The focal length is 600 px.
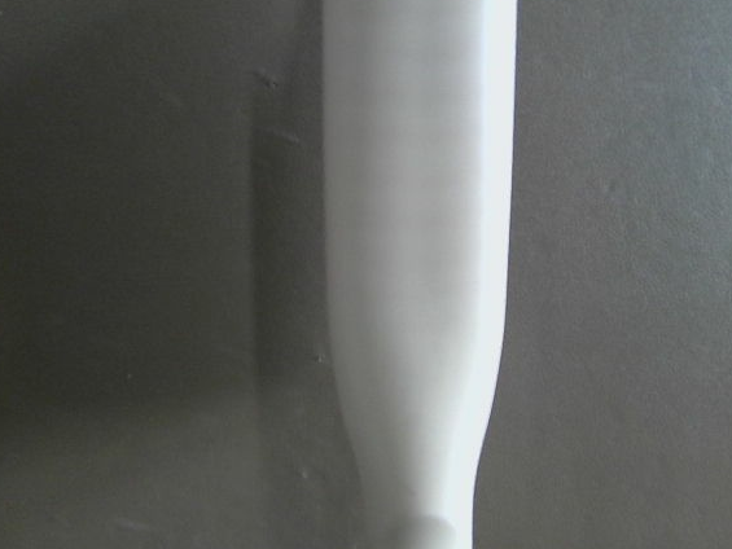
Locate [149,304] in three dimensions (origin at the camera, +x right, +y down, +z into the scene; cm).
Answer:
(-7.2, 1.0, 19.9)

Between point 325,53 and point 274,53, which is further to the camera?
point 274,53

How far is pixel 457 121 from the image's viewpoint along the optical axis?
0.395 ft

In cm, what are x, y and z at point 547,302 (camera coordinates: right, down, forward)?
(6.1, 0.9, 20.4)

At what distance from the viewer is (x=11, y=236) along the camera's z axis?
194mm

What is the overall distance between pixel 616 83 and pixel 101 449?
21.1 cm

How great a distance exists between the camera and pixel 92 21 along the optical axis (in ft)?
0.62

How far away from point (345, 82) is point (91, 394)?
141 mm

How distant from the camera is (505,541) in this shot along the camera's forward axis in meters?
0.21

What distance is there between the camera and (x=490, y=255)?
4.95 inches

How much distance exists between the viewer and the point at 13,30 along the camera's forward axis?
7.38 inches

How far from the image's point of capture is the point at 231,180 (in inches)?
7.69

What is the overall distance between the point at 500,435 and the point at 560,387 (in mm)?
26

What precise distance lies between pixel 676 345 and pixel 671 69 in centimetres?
9.3

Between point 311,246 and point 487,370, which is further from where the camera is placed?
point 311,246

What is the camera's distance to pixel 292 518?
0.682 feet

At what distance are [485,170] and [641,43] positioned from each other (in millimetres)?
111

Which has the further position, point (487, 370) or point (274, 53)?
point (274, 53)

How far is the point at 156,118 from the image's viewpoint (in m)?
0.19

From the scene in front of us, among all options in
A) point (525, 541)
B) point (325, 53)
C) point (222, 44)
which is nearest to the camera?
point (325, 53)

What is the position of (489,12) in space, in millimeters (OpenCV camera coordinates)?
(26, -55, 124)

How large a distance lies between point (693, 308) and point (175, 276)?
17.6 cm

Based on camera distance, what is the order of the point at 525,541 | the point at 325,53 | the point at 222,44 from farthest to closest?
the point at 525,541 → the point at 222,44 → the point at 325,53
